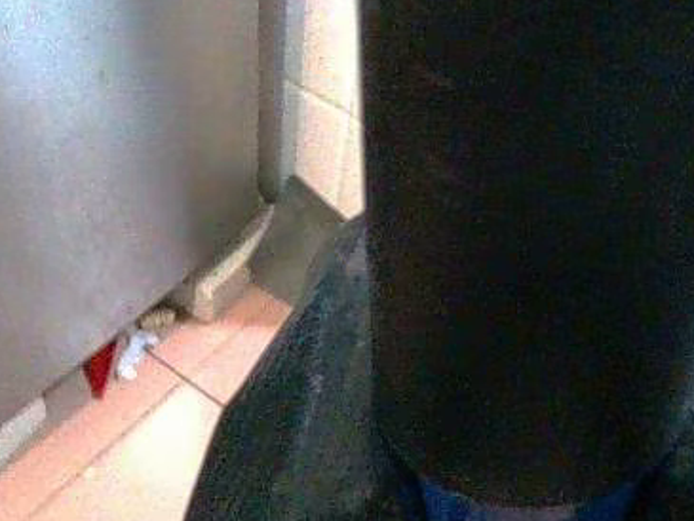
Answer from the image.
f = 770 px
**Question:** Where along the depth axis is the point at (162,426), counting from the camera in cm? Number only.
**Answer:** 94.8

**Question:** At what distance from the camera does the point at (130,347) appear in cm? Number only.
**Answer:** 101.4

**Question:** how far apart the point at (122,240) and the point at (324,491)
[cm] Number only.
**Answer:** 84.9

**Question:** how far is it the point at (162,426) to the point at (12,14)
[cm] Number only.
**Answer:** 50.9

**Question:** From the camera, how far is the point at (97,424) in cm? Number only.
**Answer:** 94.6

